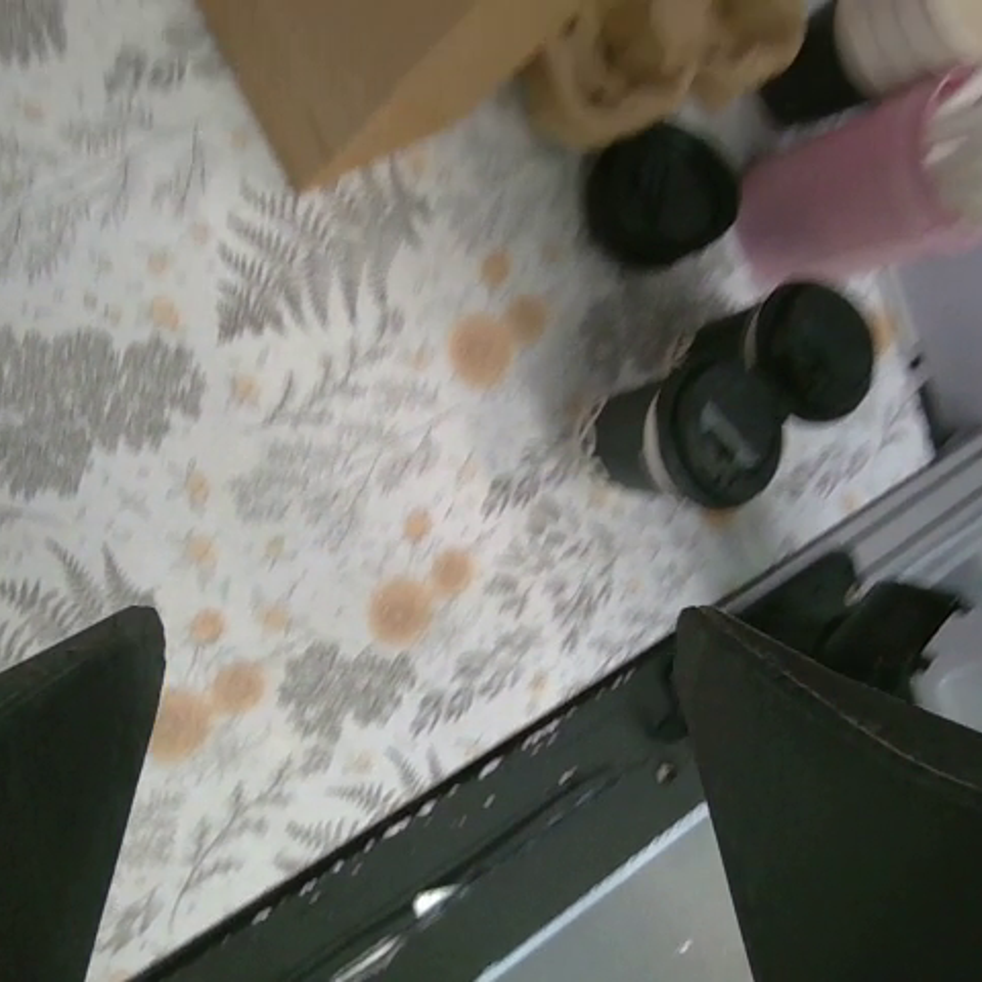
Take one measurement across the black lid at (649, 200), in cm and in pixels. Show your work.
Real size ≈ 10.2 cm
Opposite edges: (590, 230), (726, 162)
Apparent size = sqrt((726 - 590)^2 + (230 - 162)^2) = 152 px
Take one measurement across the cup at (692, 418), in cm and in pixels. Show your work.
Real size ≈ 7.7 cm
Opposite edges: (673, 493), (708, 360)
Apparent size = sqrt((708 - 673)^2 + (493 - 360)^2) = 138 px
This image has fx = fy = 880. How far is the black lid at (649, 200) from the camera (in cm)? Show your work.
Distance = focal length * real size / apparent size = 880 * 10.2 / 152 = 59.1 cm
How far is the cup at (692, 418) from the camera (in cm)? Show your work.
Distance = focal length * real size / apparent size = 880 * 7.7 / 138 = 49.1 cm
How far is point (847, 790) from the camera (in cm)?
8.8
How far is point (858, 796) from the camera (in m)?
0.086
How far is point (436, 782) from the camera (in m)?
0.551
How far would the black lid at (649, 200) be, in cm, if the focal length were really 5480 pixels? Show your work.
Distance = focal length * real size / apparent size = 5480 * 10.2 / 152 = 367.7 cm
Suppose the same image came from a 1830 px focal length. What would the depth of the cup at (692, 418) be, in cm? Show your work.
Distance = focal length * real size / apparent size = 1830 * 7.7 / 138 = 102.1 cm
